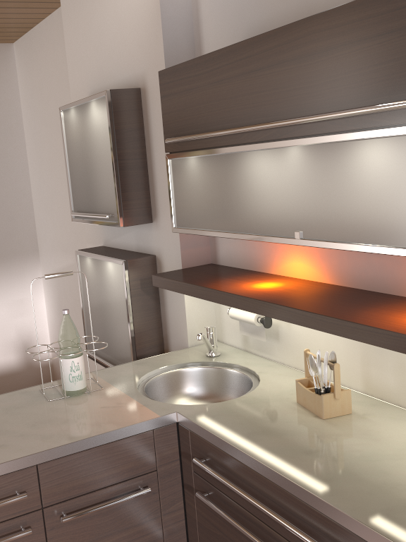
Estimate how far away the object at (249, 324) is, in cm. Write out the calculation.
Edge pixels: (230, 317), (267, 329)
True size ~ 15.1 cm
Apparent size = sqrt((267 - 230)**2 + (329 - 317)**2) = 39 px
Focal length ~ 630 px
Distance = focal length * true size / apparent size = 630 * 15.1 / 39 = 243.9 cm
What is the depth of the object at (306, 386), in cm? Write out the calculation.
Edge pixels: (308, 348), (308, 410)
True size ~ 19.3 cm
Apparent size = 410 - 348 = 62 px
Distance = focal length * true size / apparent size = 630 * 19.3 / 62 = 196.1 cm
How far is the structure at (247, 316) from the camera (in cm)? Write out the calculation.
Edge pixels: (227, 312), (272, 324)
True size ~ 18.0 cm
Apparent size = sqrt((272 - 227)**2 + (324 - 312)**2) = 47 px
Distance = focal length * true size / apparent size = 630 * 18.0 / 47 = 241.3 cm
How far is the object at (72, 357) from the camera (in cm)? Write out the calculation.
Edge pixels: (66, 308), (76, 395)
True size ~ 32.0 cm
Apparent size = sqrt((76 - 66)**2 + (395 - 308)**2) = 88 px
Distance = focal length * true size / apparent size = 630 * 32.0 / 88 = 229.1 cm
